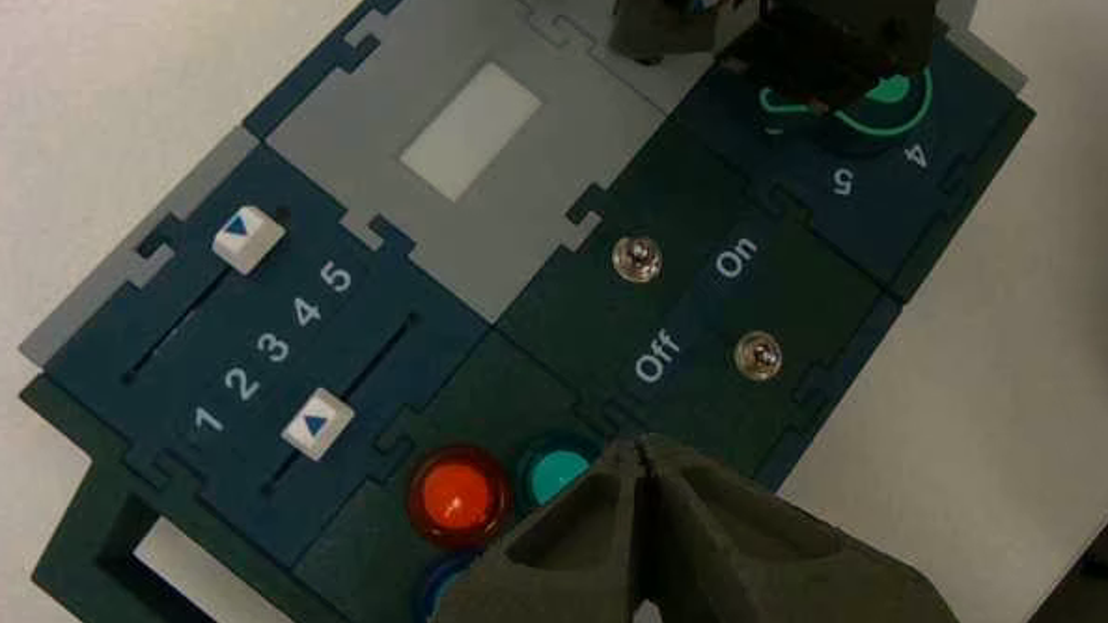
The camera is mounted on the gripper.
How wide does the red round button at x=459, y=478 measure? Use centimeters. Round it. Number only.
3
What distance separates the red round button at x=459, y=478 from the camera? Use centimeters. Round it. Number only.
25
